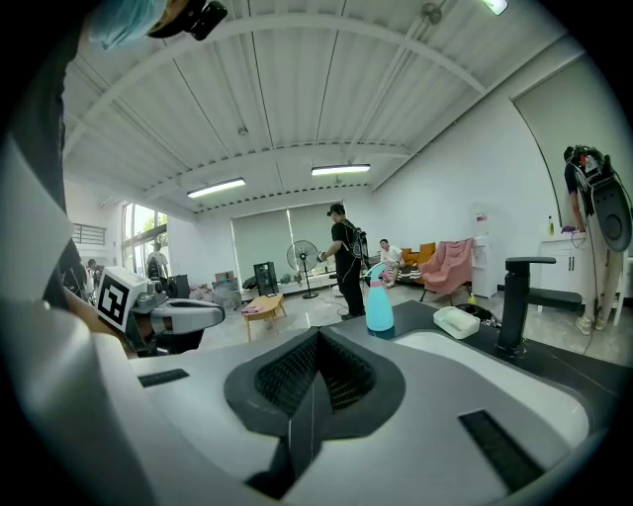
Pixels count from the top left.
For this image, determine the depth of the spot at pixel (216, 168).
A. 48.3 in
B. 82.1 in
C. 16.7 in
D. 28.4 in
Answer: B.
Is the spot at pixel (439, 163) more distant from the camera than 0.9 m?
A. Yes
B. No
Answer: A.
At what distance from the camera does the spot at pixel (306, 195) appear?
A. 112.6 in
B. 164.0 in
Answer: B.
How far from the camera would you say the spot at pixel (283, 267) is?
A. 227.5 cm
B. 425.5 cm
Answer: B.
